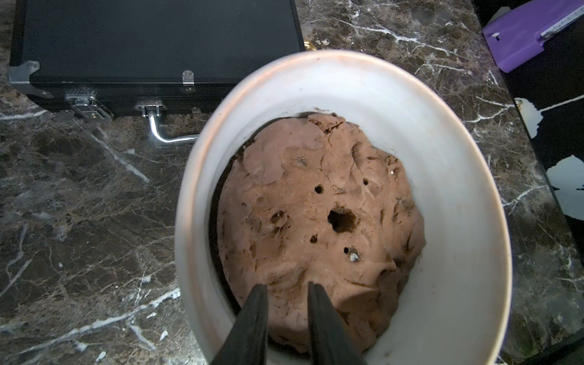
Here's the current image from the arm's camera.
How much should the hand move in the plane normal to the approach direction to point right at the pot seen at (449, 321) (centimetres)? 10.4 centimetres to the right, then 4.9 centimetres down.
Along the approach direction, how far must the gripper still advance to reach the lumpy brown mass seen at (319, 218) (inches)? 2.6 inches.
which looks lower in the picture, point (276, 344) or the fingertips Point (276, 344).
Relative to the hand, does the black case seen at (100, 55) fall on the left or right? Left.
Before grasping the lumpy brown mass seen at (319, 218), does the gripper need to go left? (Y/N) N.
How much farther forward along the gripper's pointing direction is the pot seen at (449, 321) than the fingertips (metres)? 0.016 metres.
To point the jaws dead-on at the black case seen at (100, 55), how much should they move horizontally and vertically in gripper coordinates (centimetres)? 18.7 centimetres to the left, then 9.8 centimetres up.
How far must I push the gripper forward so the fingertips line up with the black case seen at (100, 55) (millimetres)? 173 millimetres.
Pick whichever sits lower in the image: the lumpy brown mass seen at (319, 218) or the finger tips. The finger tips.
